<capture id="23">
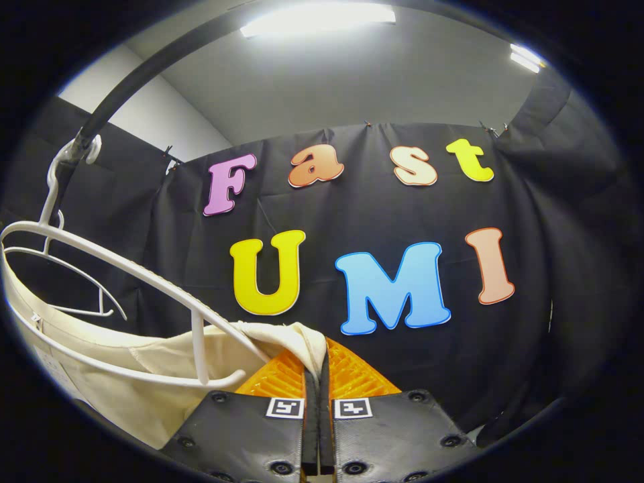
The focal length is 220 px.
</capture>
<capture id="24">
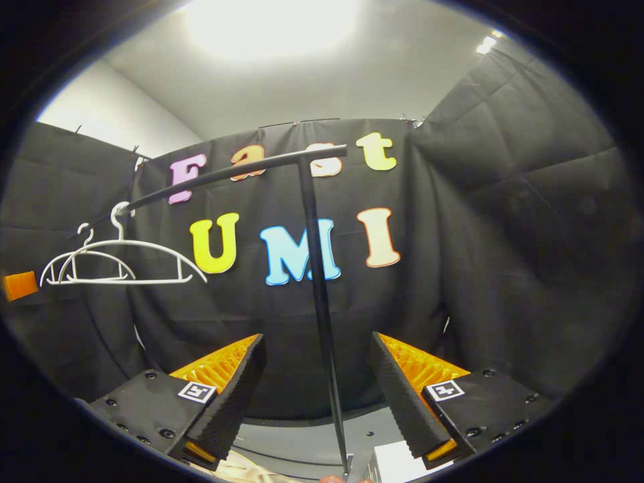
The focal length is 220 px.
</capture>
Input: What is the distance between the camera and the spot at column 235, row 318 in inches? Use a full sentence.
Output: In this image, the depth of the spot at column 235, row 318 is roughly 34.2 in.
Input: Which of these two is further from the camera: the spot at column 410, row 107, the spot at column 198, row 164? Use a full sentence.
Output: Depth comparison of the spot at column 410, row 107 and the spot at column 198, row 164: the farther is the spot at column 410, row 107.
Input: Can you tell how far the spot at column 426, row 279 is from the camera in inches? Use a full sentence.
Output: The spot at column 426, row 279 lies at roughly 33.8 in from the camera.
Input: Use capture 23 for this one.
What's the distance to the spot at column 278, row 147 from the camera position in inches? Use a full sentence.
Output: The spot at column 278, row 147 sits 34.9 in from the camera.
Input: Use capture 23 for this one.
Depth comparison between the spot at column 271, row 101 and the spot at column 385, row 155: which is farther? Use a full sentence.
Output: As for the spot at column 271, row 101 and the spot at column 385, row 155, the farther away is the spot at column 271, row 101.
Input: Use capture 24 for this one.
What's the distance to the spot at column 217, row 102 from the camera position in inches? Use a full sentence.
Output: The distance between the lens and the spot at column 217, row 102 is 71.4 in.
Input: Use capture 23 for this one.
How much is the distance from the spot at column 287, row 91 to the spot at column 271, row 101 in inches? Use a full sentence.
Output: From the spot at column 287, row 91 to the spot at column 271, row 101 it is 9.2 in.
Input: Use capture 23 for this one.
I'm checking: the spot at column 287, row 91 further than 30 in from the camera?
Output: yes
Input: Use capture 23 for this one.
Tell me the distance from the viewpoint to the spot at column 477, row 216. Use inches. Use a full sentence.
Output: The spot at column 477, row 216 has a depth from the camera of 24.4 in.
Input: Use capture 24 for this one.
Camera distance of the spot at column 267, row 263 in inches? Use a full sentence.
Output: The distance between the camera and the spot at column 267, row 263 comes out to 36.5 in.
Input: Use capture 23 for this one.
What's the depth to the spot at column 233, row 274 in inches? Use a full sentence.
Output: In camera coordinates, the spot at column 233, row 274 has a depth of 27.1 in.
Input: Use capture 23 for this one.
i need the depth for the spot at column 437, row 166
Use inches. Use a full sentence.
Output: Looking through the camera, the spot at column 437, row 166 is about 28.6 in away.
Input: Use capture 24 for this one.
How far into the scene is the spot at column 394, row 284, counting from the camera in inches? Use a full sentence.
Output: From the lens, the spot at column 394, row 284 is about 35.8 in away.
